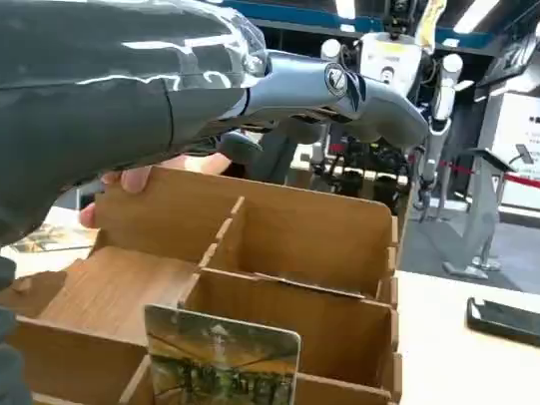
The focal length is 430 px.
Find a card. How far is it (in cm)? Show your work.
Location: (224, 375)
Endpoints: (151, 363), (294, 391)
Size in pixels = sqrt((294 - 151)^2 + (391 - 363)^2) = 146 px
Actual size ≈ 4.3 cm
Distance = focal length * actual size / size in pixels = 430 * 4.3 / 146 = 12.7 cm
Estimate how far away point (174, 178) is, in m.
0.250
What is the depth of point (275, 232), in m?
0.253
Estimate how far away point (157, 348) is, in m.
0.121
